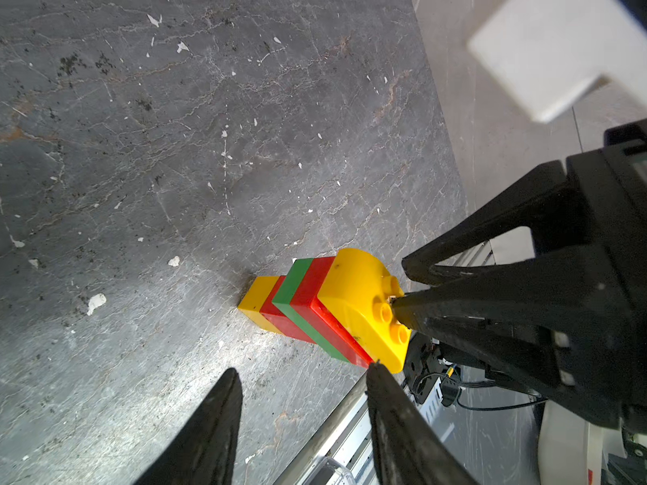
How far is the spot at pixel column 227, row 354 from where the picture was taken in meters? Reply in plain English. Roughly 0.219 m from the viewpoint.
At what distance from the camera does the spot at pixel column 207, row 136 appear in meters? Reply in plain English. Around 0.224 m.
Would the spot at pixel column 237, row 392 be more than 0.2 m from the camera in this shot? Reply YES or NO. NO.
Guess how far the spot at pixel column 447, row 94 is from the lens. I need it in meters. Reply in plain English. Close to 0.584 m.
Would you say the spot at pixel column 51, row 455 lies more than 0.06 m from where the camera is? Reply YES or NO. YES.
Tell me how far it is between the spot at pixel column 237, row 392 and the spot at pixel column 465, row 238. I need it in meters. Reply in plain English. Straight line: 0.112 m.
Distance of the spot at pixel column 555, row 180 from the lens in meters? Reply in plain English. 0.109 m from the camera.
